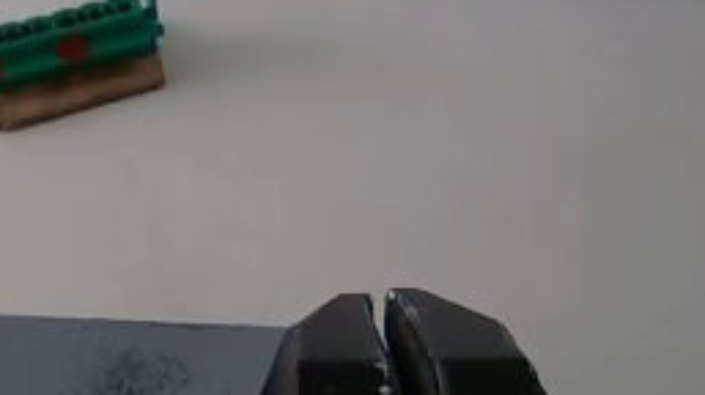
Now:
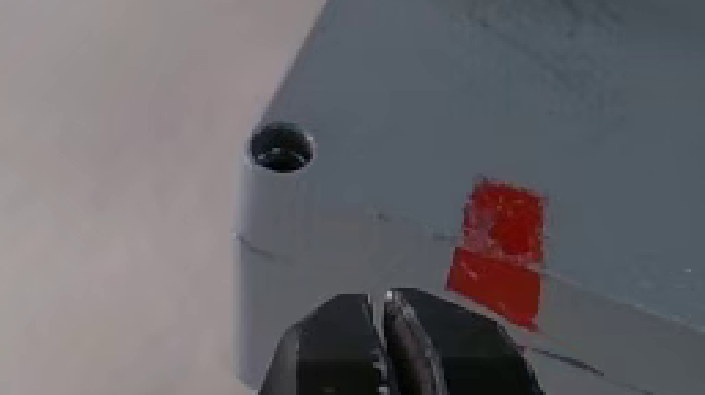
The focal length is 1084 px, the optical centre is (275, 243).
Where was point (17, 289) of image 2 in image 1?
out of view
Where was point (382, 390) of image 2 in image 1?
on the gripper
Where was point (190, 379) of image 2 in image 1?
out of view
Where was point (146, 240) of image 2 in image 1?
out of view
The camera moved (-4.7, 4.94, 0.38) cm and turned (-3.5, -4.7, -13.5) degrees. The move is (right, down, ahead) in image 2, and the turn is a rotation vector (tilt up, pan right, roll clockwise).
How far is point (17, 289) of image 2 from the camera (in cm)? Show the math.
Match in image 1: out of view, so can't triangulate
Estimated depth ≈ 18.3 cm
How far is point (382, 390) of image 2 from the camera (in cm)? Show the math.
Match in image 1: it moves with the camera, so can't triangulate
Estimated depth ≈ 7.5 cm
